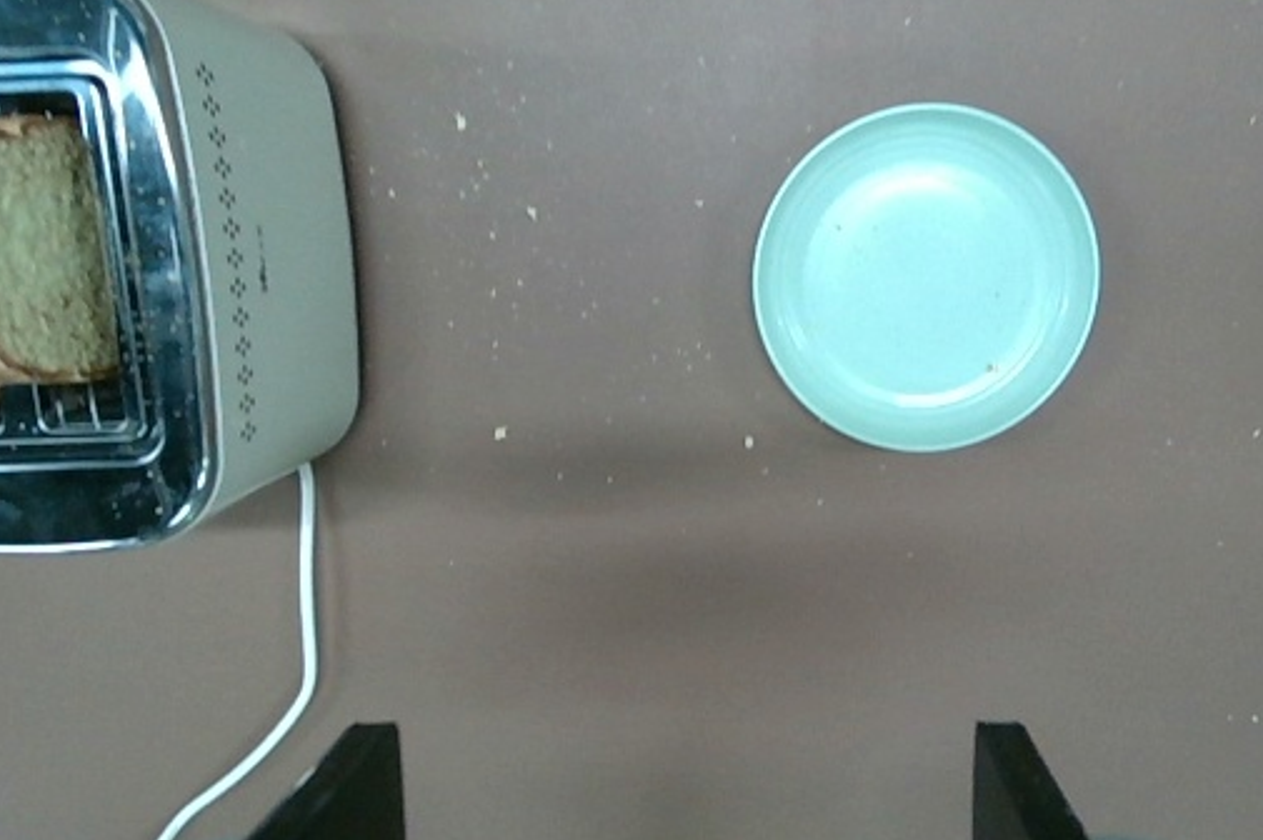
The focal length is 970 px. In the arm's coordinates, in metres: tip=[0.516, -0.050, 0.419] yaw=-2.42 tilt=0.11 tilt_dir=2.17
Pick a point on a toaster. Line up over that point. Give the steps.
Toaster: pixel (203, 108)
Going straight down, the gripper lands at: (745, 339)
Gap right in the picture ≈ -0.224 m
Gap up in the picture ≈ 0.129 m
Picture right, in the arm's axes = (cos(yaw), sin(yaw)) = (cos(-2.42), sin(-2.42)) = (-0.751, -0.661)
Picture up, in the arm's axes = (-sin(yaw), cos(yaw)) = (0.661, -0.751)
Move = gap right · picture right + gap up · picture up = -0.224 · (-0.751, -0.661) + 0.129 · (0.661, -0.751) = (0.253, 0.051) m
Target = tip + move = (0.516, -0.050) + (0.253, 0.051) = (0.769, 0.001) m
Distance to move = √(0.253² + 0.051²) = 0.258 m
Lined up already (within 0.02 m)? 0.258 ≥ 0.02, so no
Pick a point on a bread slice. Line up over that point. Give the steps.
Bread slice: pixel (31, 316)
Going straight down, the gripper lands at: (745, 339)
Gap right in the picture ≈ -0.272 m
Gap up in the picture ≈ 0.049 m
Picture right, in the arm's axes = (cos(yaw), sin(yaw)) = (cos(-2.42), sin(-2.42)) = (-0.751, -0.661)
Picture up, in the arm's axes = (-sin(yaw), cos(yaw)) = (0.661, -0.751)
Move = gap right · picture right + gap up · picture up = -0.272 · (-0.751, -0.661) + 0.049 · (0.661, -0.751) = (0.237, 0.143) m
Target = tip + move = (0.516, -0.050) + (0.237, 0.143) = (0.753, 0.093) m
Distance to move = √(0.237² + 0.143²) = 0.277 m
Lined up already (within 0.02 m)? 0.277 ≥ 0.02, so no
